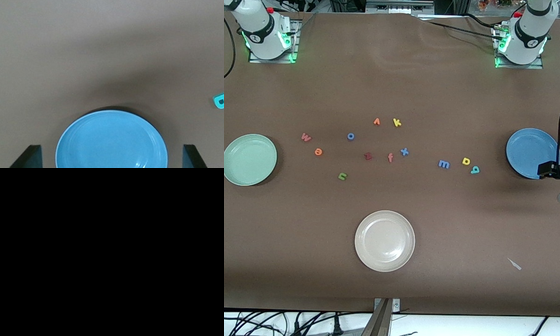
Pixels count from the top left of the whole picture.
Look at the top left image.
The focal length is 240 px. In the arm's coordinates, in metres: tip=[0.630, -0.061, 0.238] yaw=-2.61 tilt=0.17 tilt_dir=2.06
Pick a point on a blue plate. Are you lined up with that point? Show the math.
Blue plate: at (111, 157)
Spot straight below the gripper: (122, 59)
Error right in the picture ≈ -0.025 m
Error up in the picture ≈ -0.184 m
Picture right, in the arm's axes = (cos(yaw), sin(yaw)) = (cos(-2.61), sin(-2.61)) = (-0.862, -0.507)
Picture up, in the arm's axes = (-sin(yaw), cos(yaw)) = (0.507, -0.862)
Move = error right × picture right + error up × picture up = -0.025 × (-0.862, -0.507) + (-0.184) × (0.507, -0.862) = (-0.072, 0.171) m
New position = tip + move = (0.630, -0.061) + (-0.072, 0.171) = (0.558, 0.110) m
Length of the move = √((-0.072)² + 0.171²) = 0.186 m
Lined up (within 0.02 m)? 0.186 ≥ 0.02, so no
